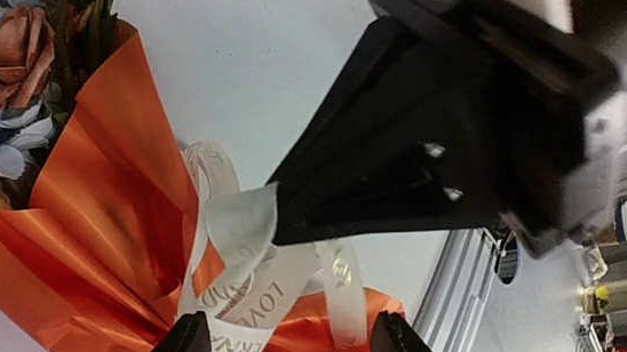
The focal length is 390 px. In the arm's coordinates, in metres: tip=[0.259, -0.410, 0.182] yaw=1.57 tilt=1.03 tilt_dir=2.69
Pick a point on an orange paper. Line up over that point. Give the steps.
Orange paper: at (85, 265)
Where the gripper would land: (170, 312)
Error right in the picture ≈ -0.045 m
Error up in the picture ≈ 0.017 m
Picture right, in the arm's axes = (cos(yaw), sin(yaw)) = (cos(1.57), sin(1.57)) = (0.001, 1.000)
Picture up, in the arm's axes = (-sin(yaw), cos(yaw)) = (-1.000, 0.001)
Move = error right * picture right + error up * picture up = -0.045 * (0.001, 1.000) + 0.017 * (-1.000, 0.001) = (-0.017, -0.045) m
New position = tip + move = (0.259, -0.410) + (-0.017, -0.045) = (0.242, -0.455) m
Distance to move = sqrt((-0.017)^2 + (-0.045)^2) = 0.048 m
Lined up before the move (within 0.02 m)? 0.048 >= 0.02, so no
